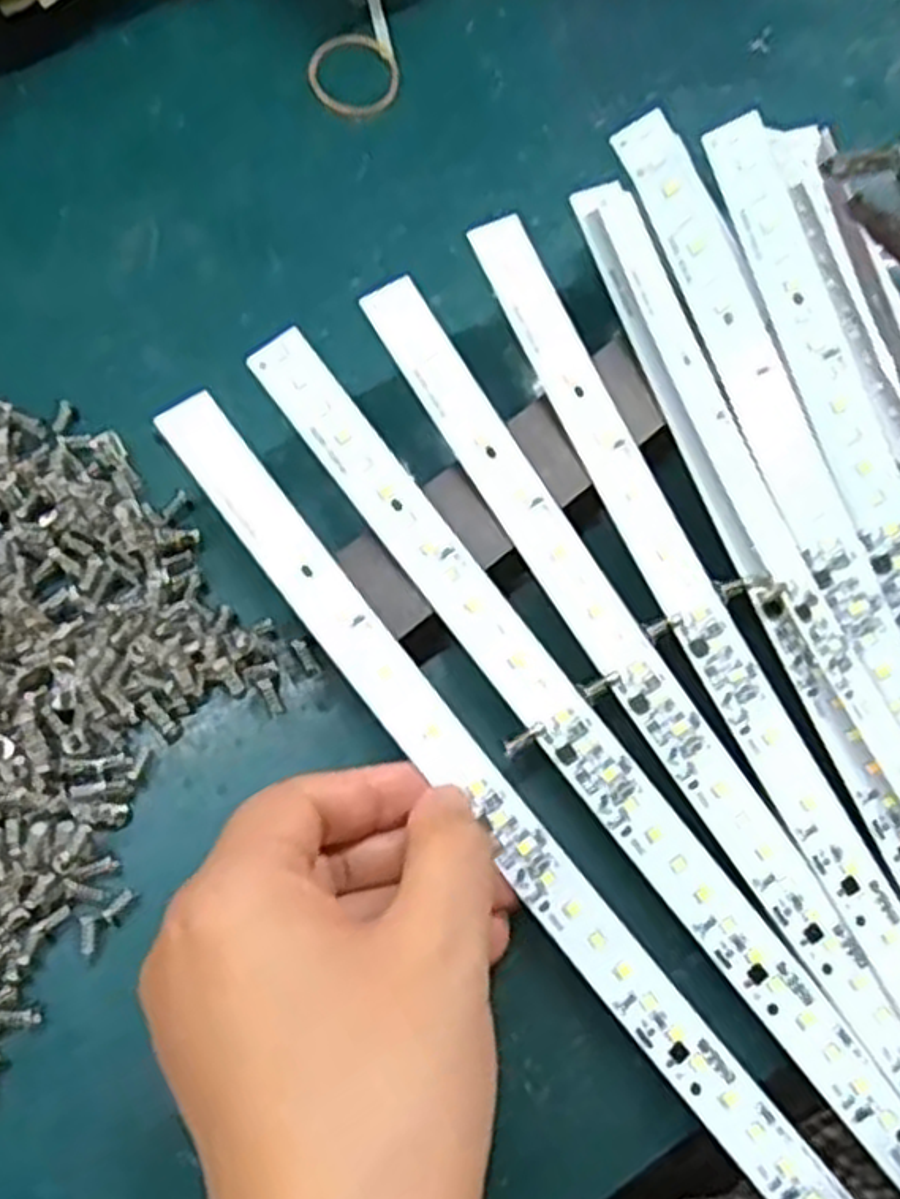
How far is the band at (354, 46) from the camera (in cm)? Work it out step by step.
Edge pixels: (306, 77), (400, 77)
Actual size ≈ 3.4 cm
Size in pixels = 400 − 306 = 94 px
Focal length ≈ 1050 px
Depth = focal length × actual size / size in pixels = 1050 × 3.4 / 94 = 38.0 cm
